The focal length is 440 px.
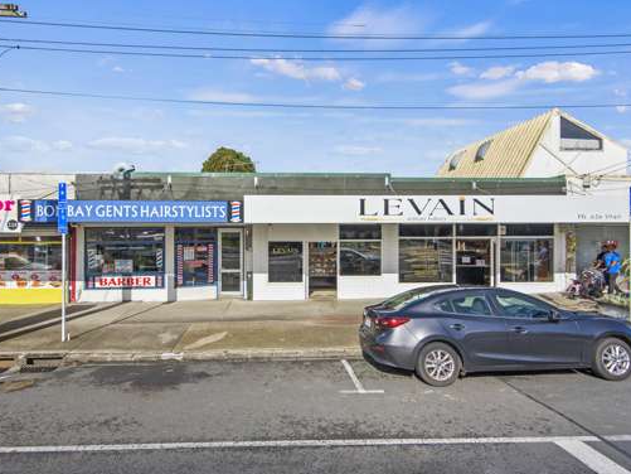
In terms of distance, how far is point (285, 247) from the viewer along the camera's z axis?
1468cm

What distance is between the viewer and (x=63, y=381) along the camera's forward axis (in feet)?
23.2

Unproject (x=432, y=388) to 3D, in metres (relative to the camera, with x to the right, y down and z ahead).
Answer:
(1.73, 2.26, 6.81)

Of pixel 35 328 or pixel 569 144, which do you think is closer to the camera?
pixel 35 328

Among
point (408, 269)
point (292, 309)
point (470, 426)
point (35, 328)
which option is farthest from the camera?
point (408, 269)

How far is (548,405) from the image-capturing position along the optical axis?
6.23 m

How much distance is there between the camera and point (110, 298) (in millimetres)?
14034

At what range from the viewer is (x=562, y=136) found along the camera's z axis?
2041 centimetres

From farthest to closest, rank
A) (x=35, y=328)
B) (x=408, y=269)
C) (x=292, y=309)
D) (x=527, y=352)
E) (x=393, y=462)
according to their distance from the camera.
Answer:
1. (x=408, y=269)
2. (x=292, y=309)
3. (x=35, y=328)
4. (x=527, y=352)
5. (x=393, y=462)

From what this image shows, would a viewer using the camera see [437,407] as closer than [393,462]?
No

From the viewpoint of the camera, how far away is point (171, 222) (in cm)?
1310

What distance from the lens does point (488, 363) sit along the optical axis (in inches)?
276

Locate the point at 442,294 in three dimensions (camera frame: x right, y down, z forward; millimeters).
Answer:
(2031, 920, 7352)

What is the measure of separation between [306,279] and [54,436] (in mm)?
10161

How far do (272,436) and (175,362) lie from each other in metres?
3.79

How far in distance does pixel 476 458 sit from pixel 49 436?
15.5 ft

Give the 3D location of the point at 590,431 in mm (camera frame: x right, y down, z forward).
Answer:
(3137, 2233, 5402)

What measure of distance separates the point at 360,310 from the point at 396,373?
531 centimetres

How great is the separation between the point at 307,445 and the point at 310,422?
0.63 m

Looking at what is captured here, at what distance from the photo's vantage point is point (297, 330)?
10311mm

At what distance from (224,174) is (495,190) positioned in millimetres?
9152

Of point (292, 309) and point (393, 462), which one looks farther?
point (292, 309)

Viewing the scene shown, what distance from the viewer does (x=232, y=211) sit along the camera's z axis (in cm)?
1347
